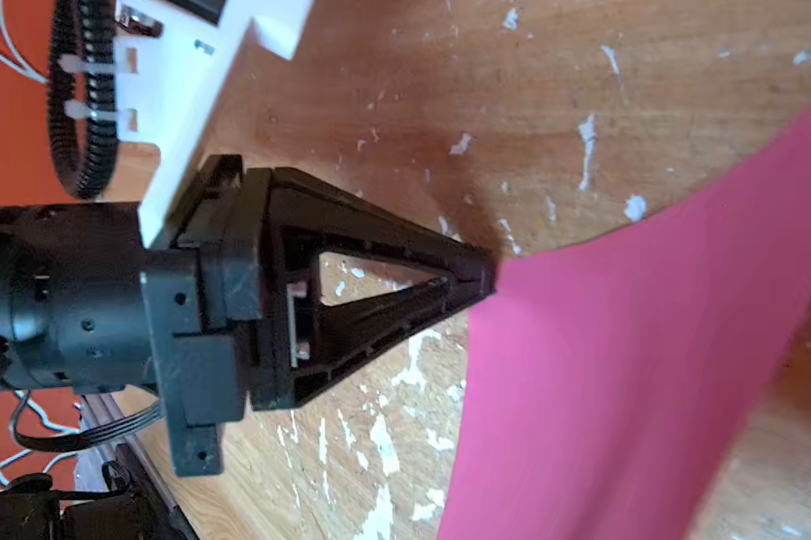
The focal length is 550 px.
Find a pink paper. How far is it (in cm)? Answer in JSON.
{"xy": [629, 336], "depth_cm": 15.6}
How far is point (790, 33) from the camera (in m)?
0.130
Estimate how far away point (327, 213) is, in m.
0.171
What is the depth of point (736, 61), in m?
0.138
